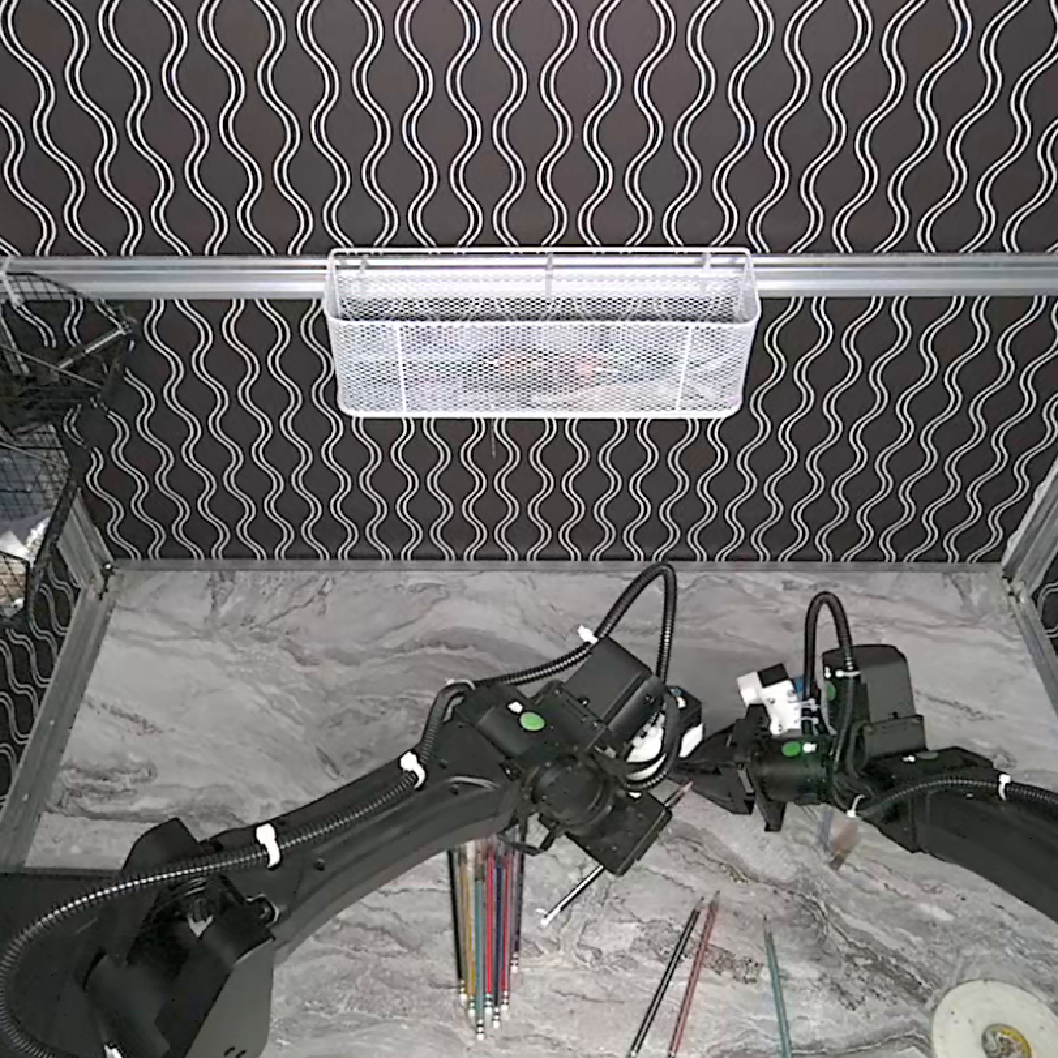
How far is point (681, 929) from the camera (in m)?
0.93
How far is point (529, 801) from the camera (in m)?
0.60
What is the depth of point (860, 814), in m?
0.72
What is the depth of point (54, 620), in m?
1.20
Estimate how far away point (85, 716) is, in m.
1.09
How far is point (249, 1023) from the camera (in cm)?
48.8
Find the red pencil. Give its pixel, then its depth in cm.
(716, 906), 94.9 cm
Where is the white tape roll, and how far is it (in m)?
(999, 1044), 0.863 m
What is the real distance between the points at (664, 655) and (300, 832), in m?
0.35
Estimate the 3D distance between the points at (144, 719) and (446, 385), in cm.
50.7
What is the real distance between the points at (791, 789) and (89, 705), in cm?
76.4
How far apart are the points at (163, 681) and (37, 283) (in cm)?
43.1
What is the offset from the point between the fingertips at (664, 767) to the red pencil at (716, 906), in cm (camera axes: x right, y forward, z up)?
6.1, 6.2, -14.1
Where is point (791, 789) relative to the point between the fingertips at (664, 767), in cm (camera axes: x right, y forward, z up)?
9.0, -8.7, -0.9
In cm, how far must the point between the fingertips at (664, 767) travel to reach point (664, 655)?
17.0
